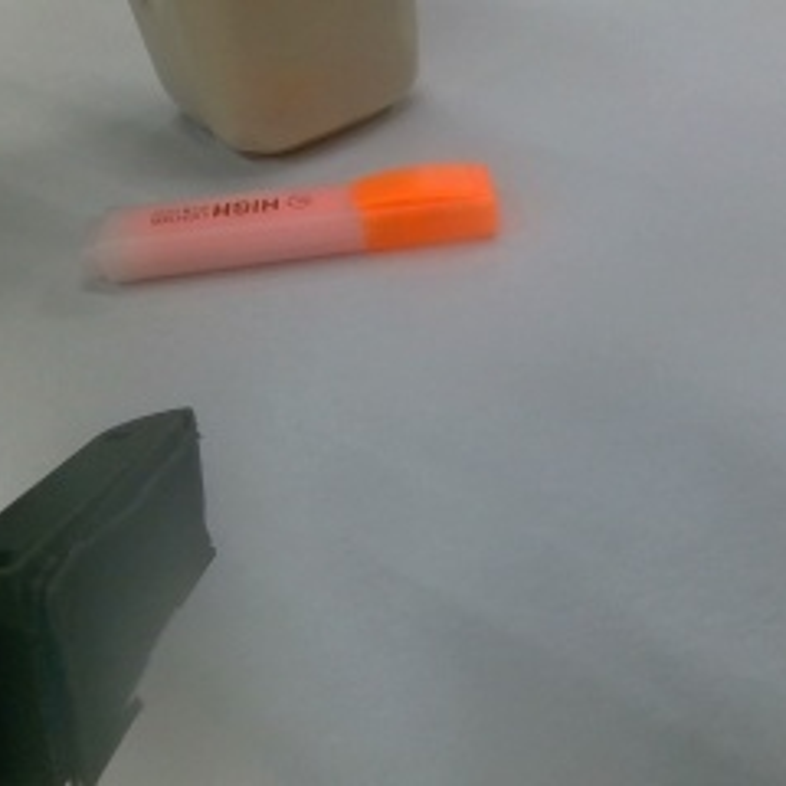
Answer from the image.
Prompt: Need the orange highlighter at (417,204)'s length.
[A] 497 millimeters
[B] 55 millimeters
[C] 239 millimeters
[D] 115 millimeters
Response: [D]

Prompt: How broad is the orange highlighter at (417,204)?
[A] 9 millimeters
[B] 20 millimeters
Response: [B]

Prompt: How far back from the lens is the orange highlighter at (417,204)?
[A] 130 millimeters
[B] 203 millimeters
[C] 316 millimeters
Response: [B]

